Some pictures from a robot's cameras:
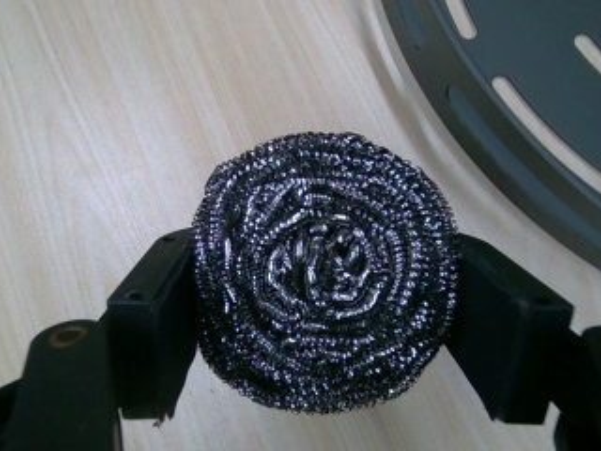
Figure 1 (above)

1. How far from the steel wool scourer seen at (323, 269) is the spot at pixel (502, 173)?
0.128 metres
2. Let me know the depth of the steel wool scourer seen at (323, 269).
0.073 metres
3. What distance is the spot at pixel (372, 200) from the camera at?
0.076 metres
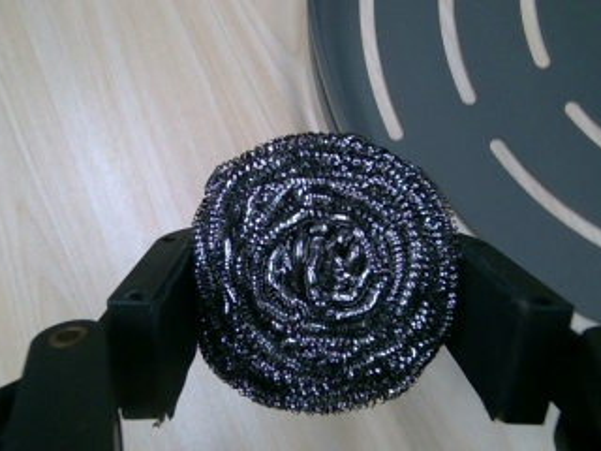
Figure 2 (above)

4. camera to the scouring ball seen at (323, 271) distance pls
0.074 metres
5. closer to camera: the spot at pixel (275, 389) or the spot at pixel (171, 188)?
The spot at pixel (275, 389)
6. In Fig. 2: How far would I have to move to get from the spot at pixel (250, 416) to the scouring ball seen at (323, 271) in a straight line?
0.149 metres
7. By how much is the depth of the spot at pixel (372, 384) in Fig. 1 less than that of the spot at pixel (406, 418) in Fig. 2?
0.115 metres
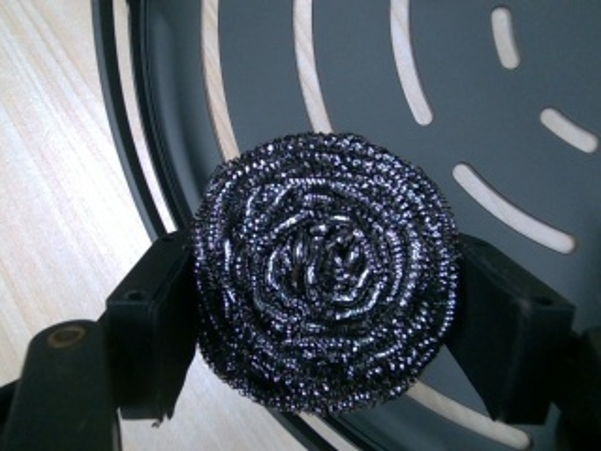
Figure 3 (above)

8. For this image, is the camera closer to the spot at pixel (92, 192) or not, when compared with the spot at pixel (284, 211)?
No
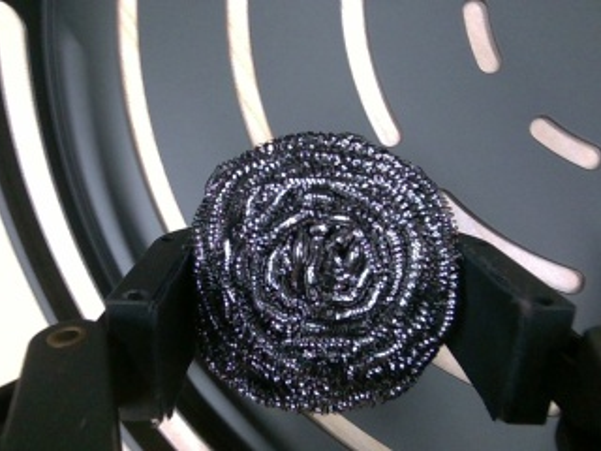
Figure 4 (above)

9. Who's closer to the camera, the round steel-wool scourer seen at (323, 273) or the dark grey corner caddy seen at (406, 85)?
The round steel-wool scourer
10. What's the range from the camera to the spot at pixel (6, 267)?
0.145 metres
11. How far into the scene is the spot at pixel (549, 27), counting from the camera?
0.137 metres
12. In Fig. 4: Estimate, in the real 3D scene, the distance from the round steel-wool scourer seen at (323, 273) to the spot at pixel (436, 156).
0.087 metres
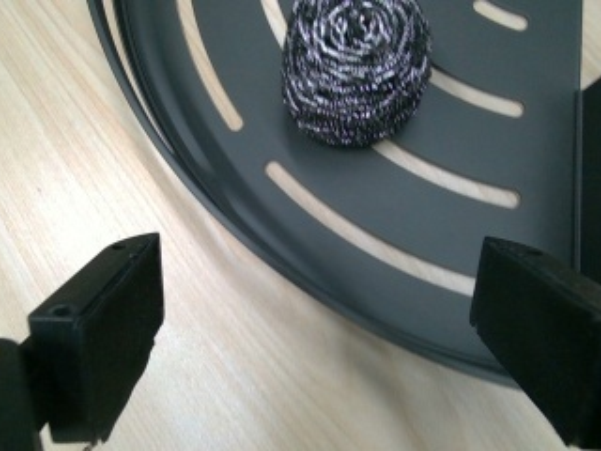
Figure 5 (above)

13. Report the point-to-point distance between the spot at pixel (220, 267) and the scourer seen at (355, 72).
0.096 metres
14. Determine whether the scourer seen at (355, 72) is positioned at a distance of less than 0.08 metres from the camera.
No
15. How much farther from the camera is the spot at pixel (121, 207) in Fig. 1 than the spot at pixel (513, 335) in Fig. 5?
0.098 metres
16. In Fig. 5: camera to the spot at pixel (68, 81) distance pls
0.192 metres
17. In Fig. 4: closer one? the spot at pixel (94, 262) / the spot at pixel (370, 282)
The spot at pixel (370, 282)
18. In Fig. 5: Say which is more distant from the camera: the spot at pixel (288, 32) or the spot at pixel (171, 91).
The spot at pixel (171, 91)
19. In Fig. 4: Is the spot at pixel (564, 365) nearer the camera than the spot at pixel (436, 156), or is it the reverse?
The spot at pixel (564, 365)
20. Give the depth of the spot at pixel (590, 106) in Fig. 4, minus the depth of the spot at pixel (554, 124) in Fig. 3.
-0.030 metres
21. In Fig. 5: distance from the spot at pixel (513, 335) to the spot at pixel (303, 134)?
0.123 metres
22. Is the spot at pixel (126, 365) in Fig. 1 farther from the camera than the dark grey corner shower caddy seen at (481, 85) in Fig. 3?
No
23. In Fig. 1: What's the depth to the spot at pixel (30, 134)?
0.188 metres
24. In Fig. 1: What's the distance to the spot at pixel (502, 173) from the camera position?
0.171 metres
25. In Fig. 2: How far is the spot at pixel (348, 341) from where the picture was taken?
0.074 metres
